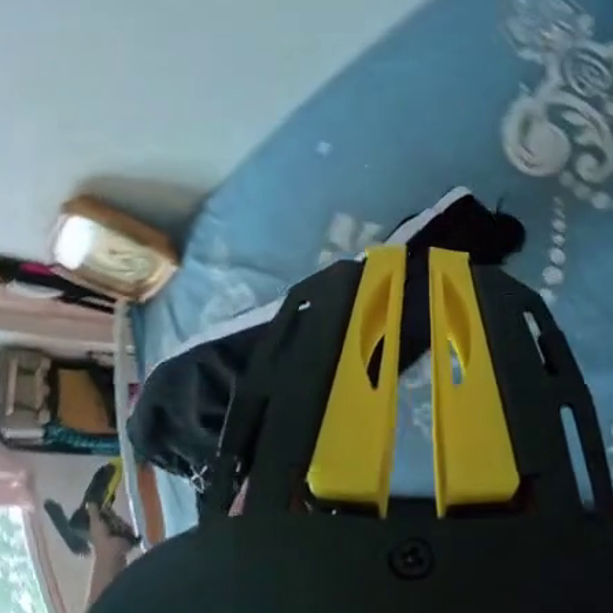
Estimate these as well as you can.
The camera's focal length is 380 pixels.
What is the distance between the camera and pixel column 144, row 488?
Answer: Approximately 103.5 cm.
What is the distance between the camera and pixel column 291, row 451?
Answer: Approximately 7.0 cm.
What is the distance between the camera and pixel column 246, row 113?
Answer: Approximately 62.2 cm.
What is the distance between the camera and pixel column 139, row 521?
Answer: Approximately 97.2 cm.
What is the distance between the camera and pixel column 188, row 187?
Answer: Approximately 81.2 cm.
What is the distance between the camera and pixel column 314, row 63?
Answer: Approximately 52.2 cm.
